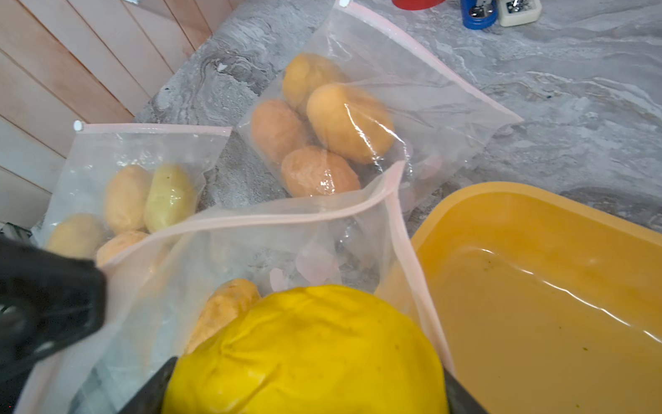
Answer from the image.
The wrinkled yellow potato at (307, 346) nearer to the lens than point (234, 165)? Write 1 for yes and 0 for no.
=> 1
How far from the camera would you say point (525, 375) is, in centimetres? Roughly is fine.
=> It's about 22 centimetres away.
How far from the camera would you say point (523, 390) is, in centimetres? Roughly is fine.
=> Approximately 21 centimetres.
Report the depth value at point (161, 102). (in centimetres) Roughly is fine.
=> Roughly 49 centimetres from the viewpoint.
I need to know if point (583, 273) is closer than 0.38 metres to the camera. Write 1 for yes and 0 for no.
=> 1
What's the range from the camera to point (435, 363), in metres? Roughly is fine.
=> Estimated at 0.08 metres.
